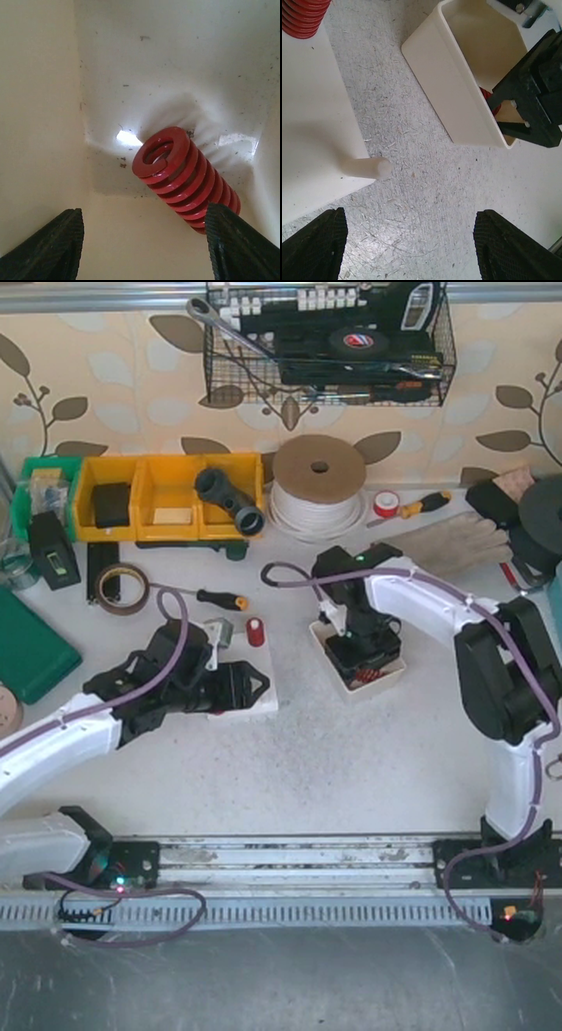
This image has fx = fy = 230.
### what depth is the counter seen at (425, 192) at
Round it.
24 centimeters.

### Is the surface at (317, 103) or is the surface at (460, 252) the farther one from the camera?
The surface at (460, 252).

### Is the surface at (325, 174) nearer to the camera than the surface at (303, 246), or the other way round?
The surface at (303, 246).

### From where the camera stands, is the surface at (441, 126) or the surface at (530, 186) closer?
The surface at (441, 126).

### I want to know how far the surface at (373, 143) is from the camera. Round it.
21 centimeters.

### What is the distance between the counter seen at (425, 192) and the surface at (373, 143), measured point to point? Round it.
8 centimeters.

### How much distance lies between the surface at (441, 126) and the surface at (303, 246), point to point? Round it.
22 centimeters.

